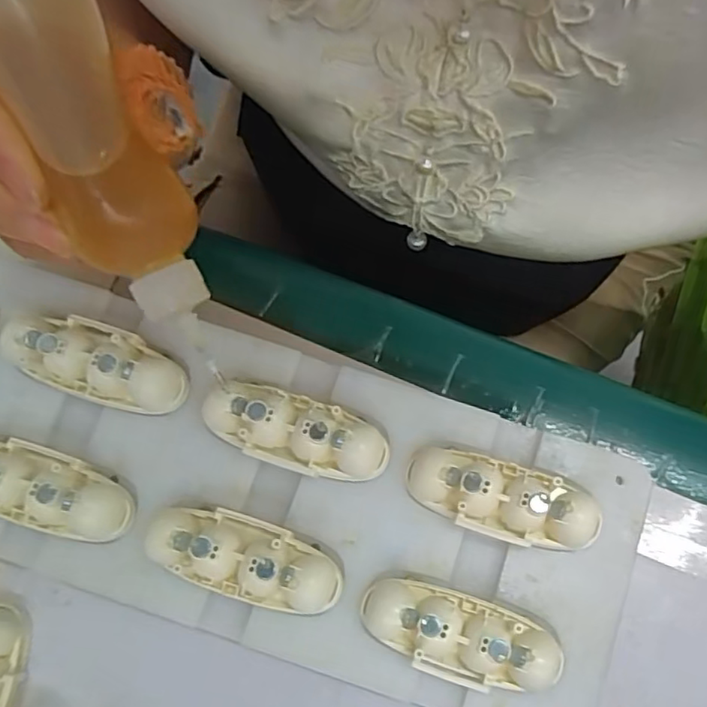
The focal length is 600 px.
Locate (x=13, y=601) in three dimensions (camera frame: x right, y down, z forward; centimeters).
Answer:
(-12.0, 9.0, 21.5)

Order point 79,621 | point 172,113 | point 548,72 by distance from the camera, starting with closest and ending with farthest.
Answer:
1. point 172,113
2. point 79,621
3. point 548,72

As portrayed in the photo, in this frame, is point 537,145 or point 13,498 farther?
point 537,145

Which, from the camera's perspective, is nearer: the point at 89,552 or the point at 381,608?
the point at 381,608

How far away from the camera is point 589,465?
0.644ft

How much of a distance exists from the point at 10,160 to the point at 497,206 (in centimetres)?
18.7

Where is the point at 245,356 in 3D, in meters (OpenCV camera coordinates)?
(-0.037, 0.003, 0.218)

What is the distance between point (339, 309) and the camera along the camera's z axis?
247mm

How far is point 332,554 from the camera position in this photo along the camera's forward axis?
19.5cm

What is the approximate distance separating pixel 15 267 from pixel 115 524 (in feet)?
0.351

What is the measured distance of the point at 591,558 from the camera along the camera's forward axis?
0.186m

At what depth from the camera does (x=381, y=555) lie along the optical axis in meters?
0.192

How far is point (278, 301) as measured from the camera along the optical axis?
249mm

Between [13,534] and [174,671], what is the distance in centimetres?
7.1

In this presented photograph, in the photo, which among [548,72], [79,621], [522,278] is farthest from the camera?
[522,278]

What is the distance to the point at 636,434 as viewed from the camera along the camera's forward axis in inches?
8.63

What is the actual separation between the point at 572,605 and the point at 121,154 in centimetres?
18.4

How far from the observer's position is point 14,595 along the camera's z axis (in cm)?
21.6

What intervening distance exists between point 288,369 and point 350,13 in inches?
5.29

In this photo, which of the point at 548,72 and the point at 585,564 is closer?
the point at 585,564

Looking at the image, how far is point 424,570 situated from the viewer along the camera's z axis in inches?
7.47

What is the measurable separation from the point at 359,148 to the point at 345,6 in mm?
48

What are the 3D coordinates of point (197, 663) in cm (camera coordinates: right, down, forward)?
(-5.4, 10.9, 20.3)
